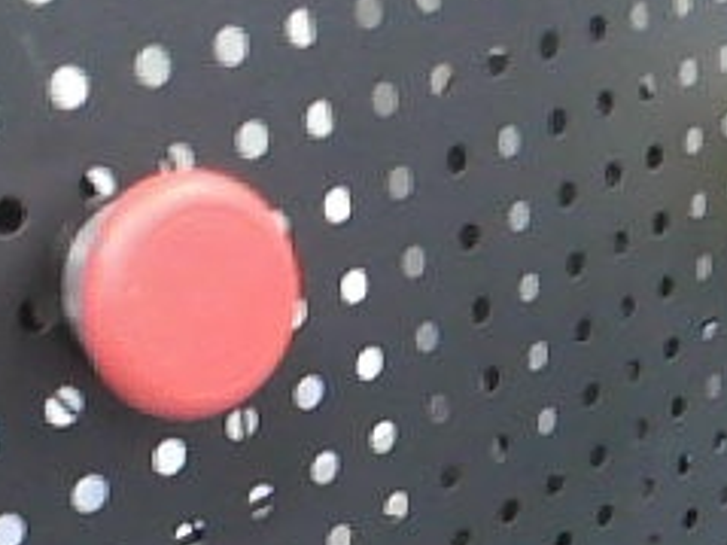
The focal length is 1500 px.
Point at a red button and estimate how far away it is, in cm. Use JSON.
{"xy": [184, 293], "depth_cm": 23.2}
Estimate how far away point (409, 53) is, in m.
0.28
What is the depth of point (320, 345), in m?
0.28
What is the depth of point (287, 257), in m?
0.24
